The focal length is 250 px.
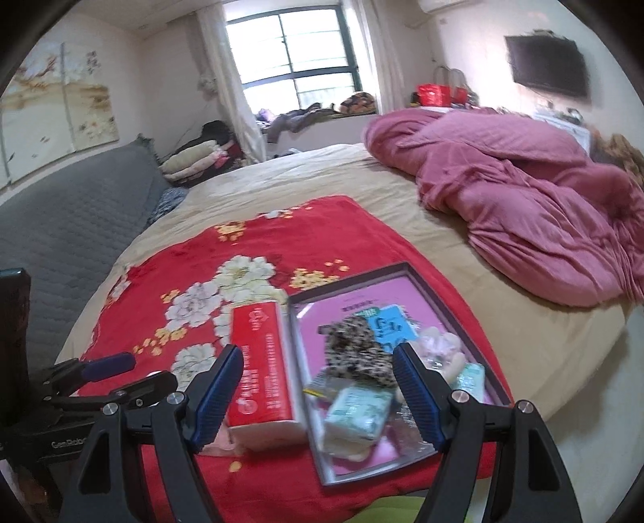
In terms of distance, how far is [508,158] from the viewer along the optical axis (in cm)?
48.4

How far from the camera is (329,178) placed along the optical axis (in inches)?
39.96

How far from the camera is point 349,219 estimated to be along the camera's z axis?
0.644m

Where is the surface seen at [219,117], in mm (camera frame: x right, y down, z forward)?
(-1131, -1845, 2169)

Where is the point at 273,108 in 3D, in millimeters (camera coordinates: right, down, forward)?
(-632, -2375, 2747)

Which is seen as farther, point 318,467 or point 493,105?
point 493,105

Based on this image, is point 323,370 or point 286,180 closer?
point 323,370

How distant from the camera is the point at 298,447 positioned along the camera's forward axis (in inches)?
9.56

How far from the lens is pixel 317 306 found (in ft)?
1.369

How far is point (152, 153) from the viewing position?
1444mm

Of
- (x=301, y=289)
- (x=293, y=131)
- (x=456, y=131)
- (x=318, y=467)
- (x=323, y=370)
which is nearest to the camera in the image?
(x=318, y=467)

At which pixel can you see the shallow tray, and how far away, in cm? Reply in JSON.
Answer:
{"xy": [455, 322], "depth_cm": 30.3}

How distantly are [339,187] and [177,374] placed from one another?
808mm

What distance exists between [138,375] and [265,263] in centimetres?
37.8

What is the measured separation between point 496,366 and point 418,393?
0.906 feet

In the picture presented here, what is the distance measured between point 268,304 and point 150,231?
1.069 m

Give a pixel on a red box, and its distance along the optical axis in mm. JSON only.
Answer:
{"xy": [262, 362], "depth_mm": 258}

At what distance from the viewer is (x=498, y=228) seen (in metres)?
0.371

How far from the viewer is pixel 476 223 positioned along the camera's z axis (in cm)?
42.5
